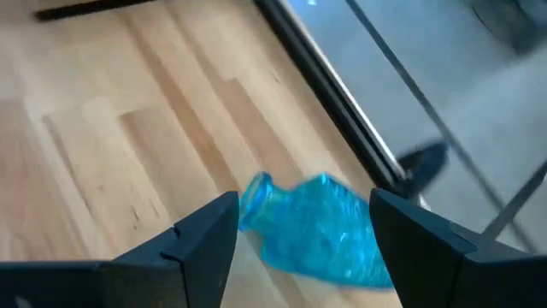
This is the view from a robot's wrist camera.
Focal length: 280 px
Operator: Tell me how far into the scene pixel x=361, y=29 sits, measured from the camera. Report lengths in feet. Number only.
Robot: 5.6
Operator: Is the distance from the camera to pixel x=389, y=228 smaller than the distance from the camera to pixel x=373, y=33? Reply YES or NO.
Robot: YES
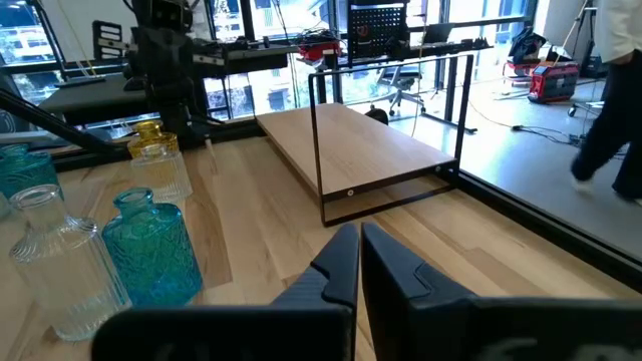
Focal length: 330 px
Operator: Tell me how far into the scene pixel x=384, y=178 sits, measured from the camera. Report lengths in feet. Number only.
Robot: 1.3
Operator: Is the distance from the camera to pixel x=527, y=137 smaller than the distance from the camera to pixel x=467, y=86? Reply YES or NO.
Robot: NO
